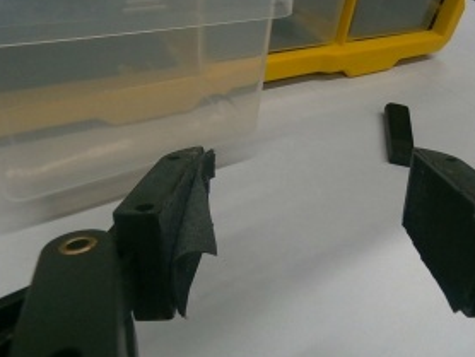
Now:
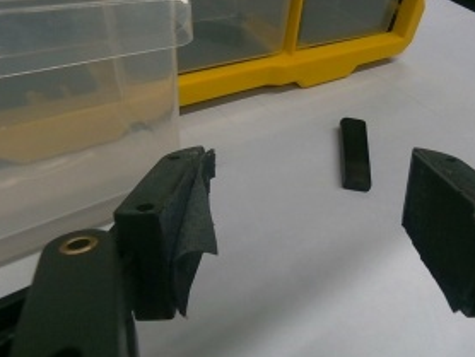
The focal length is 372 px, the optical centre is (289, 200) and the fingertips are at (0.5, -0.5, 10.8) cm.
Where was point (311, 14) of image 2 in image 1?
[362, 9]
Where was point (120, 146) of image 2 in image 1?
[199, 115]
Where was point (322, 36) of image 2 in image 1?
[368, 31]
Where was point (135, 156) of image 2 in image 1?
[213, 124]
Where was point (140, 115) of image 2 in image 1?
[220, 88]
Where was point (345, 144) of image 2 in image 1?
[390, 125]
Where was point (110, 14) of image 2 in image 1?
out of view
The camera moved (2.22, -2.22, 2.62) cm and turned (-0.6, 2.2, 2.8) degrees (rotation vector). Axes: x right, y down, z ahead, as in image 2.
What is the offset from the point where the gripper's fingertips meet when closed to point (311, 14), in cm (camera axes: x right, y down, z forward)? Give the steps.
Same point in image 1: (362, 9)
Lens distortion: small
With the camera's turn undone = (362, 9) rotated by (0.6, -2.2, -2.8) degrees = (338, 2)
Parallax in x = 338 - 311 = 27 px
Pixels from centre = 338 - 289 = 49 px
Depth = (focal length * move right - pixels from centre * move ahead) / parallax = (372 * 2.22 - 49 * 2.62) / 27 = (825.84 - 128.38) / 27 = 697.46 / 27 = 25.8 cm
Right of the camera = (x - centre x) * depth / focal length = (311 - 289) * 25.8 / 372 = 1.5 cm
Down from the camera = (y - centre y) * depth / focal length = (14 - 200) * 25.8 / 372 = -12.9 cm
Offset = (right, down, depth) - fingertips = (1.5, -12.9, 25.8) - (0.5, -0.5, 10.8) = (1.0, -12.4, 15.0) cm
Would closing now pinch that exact spot? no
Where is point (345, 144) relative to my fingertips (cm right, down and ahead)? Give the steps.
Same point in image 1: (390, 125)
Lens distortion: small
With the camera's turn undone = (390, 125) rotated by (0.6, -2.2, -2.8) degrees = (371, 117)
Parallax in y = 117 - 144 = -27 px
Pixels from centre = 117 - 200 = -83 px
Depth = (focal length * move down - pixels from centre * move ahead) / parallax = (372 * (-2.22) - (-83) * 2.62) / (-27) = (-825.84 - (-217.46)) / (-27) = -608.38 / (-27) = 22.5 cm
Right of the camera = (x - centre x) * depth / focal length = (345 - 289) * 22.5 / 372 = 3.4 cm
Down from the camera = (y - centre y) * depth / focal length = (144 - 200) * 22.5 / 372 = -3.4 cm
Offset = (right, down, depth) - fingertips = (3.4, -3.4, 22.5) - (0.5, -0.5, 10.8) = (2.9, -2.9, 11.7) cm
Would closing now pinch that exact spot? no
